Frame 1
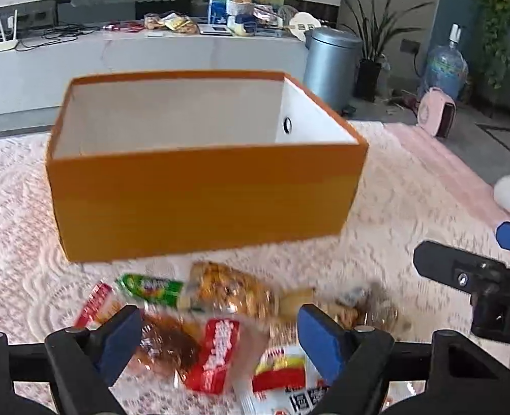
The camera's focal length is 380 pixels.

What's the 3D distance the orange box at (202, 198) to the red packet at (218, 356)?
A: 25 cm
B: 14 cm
B
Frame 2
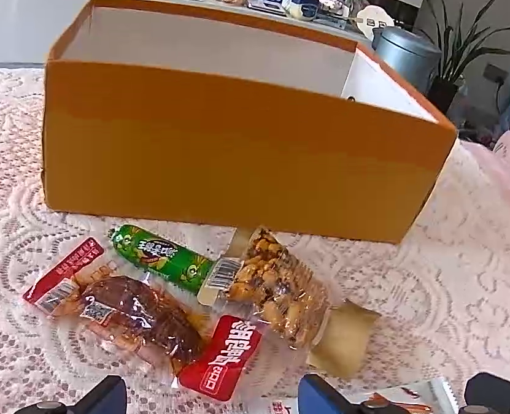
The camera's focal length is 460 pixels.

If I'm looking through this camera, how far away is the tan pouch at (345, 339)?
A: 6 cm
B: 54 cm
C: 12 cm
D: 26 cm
D
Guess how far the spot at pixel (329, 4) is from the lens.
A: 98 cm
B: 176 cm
B
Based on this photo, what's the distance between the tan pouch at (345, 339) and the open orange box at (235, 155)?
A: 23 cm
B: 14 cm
B
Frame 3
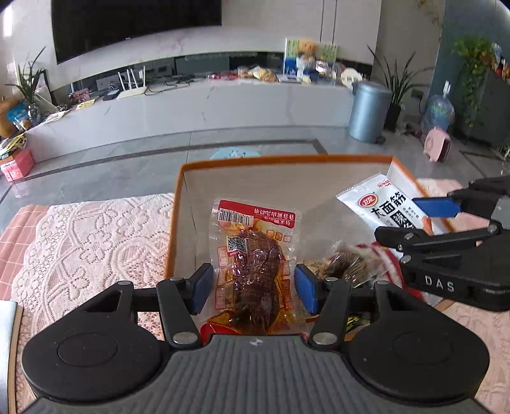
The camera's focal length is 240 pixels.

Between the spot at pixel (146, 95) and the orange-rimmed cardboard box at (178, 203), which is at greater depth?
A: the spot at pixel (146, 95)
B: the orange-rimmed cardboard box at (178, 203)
A
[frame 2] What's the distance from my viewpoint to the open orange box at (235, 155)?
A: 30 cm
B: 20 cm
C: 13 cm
A
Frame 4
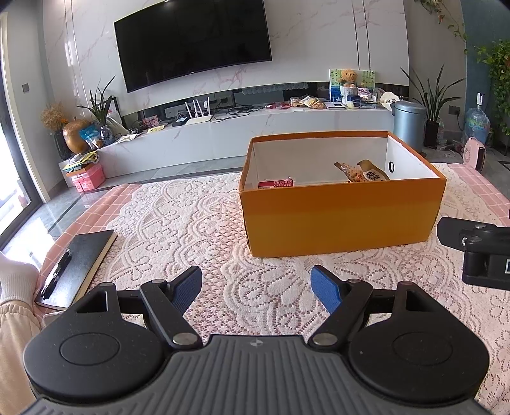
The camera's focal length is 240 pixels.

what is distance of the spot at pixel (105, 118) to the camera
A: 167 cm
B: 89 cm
A
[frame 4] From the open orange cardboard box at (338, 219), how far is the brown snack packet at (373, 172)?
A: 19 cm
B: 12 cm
B
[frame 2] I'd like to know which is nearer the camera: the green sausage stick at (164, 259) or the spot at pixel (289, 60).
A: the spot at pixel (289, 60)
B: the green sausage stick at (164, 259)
B
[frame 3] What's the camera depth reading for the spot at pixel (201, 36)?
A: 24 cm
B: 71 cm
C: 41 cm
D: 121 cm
D
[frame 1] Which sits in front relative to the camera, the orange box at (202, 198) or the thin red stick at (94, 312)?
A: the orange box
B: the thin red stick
B
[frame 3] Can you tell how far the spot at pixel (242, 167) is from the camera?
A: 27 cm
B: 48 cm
A
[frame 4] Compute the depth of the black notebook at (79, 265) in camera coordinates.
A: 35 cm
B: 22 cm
A
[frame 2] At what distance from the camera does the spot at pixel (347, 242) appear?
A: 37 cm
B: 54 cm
A
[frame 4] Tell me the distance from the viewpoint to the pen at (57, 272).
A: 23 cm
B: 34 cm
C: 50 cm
B
